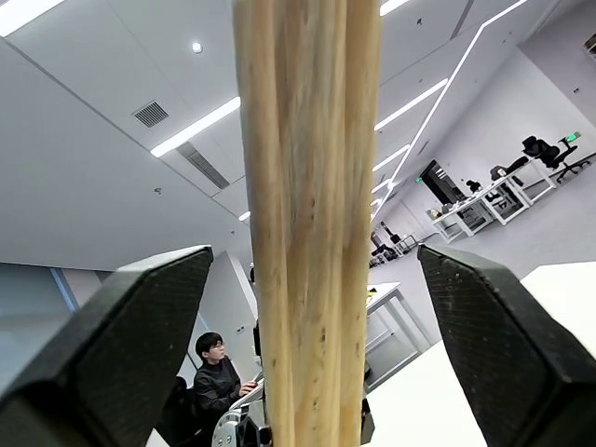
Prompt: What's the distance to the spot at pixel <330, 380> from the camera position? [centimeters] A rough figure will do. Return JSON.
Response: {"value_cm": 10}

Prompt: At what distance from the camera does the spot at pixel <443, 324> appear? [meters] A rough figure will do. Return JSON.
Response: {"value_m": 0.09}

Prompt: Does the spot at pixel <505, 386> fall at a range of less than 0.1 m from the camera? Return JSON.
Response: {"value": true}

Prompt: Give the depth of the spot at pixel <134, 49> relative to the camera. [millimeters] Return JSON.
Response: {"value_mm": 1602}

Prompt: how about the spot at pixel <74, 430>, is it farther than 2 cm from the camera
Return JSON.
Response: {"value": true}

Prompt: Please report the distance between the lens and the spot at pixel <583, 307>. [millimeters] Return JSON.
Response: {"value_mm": 456}

